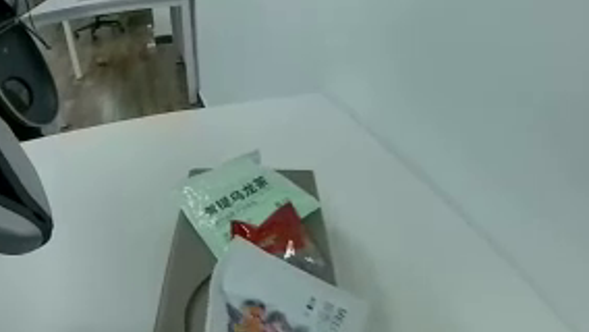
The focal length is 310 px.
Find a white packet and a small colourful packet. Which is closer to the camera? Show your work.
White packet: at (289, 314), depth ~ 17.4 cm
Small colourful packet: at (247, 191), depth ~ 25.3 cm
Comparison: 17.4 < 25.3
Answer: white packet
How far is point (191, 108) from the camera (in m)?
2.080
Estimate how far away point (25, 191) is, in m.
0.150
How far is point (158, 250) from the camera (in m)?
0.294
